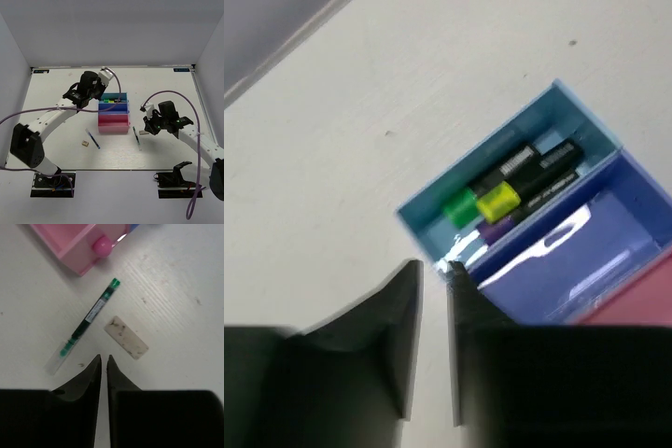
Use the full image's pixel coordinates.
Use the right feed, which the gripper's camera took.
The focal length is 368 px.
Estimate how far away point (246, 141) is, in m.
0.428
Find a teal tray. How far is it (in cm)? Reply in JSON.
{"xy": [436, 191], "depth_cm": 31.0}
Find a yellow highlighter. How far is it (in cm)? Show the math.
Position in the image: (497, 199)
Opposite edges: (482, 213), (578, 146)
Size in pixels = √((578 - 482)² + (213 - 146)²) = 117 px
Real size ≈ 10.3 cm
Depth = focal length · real size / size in pixels = 368 · 10.3 / 117 = 32.4 cm
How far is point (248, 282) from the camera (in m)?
0.401
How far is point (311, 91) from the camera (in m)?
0.417
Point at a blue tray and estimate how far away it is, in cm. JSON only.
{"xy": [641, 201], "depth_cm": 28.5}
